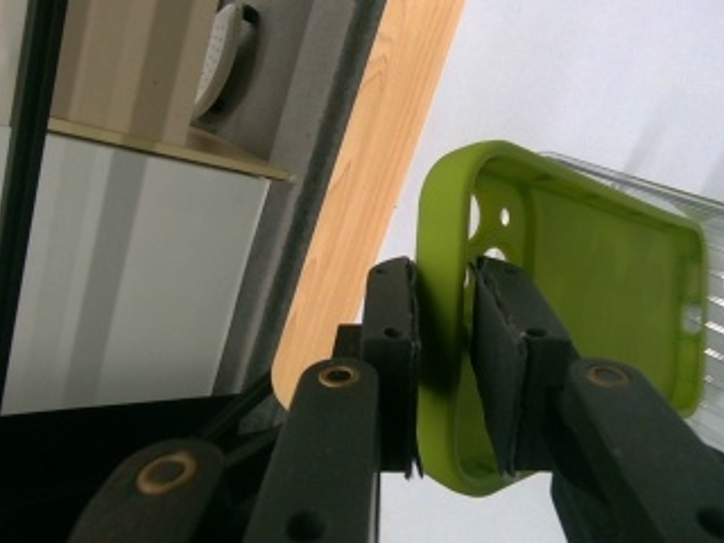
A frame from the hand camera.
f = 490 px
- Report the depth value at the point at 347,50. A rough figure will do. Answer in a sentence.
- From the lens, the point at 347,50 is about 133 centimetres away.
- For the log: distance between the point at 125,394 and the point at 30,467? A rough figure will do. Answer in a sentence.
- The Euclidean distance from the point at 125,394 to the point at 30,467 measures 39 centimetres.
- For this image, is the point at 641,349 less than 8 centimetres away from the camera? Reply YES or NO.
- NO
